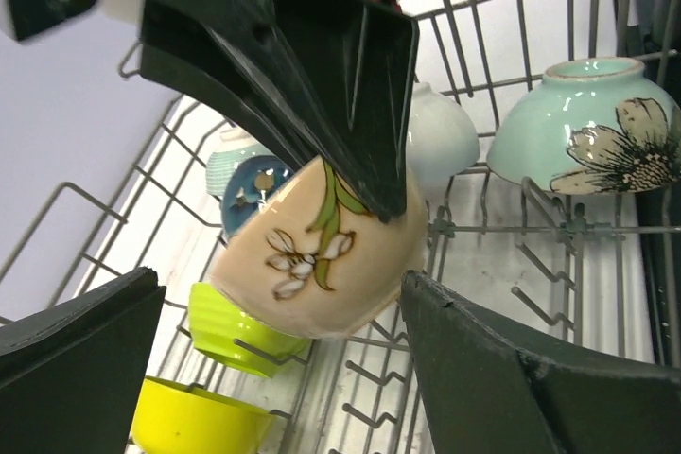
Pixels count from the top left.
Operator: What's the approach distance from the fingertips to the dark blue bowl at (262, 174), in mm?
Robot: 175 mm.
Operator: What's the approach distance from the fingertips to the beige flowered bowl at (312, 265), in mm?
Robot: 10 mm.
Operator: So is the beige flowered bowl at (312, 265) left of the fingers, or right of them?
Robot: Right.
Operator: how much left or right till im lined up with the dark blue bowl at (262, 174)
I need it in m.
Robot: Left: 0.022 m.
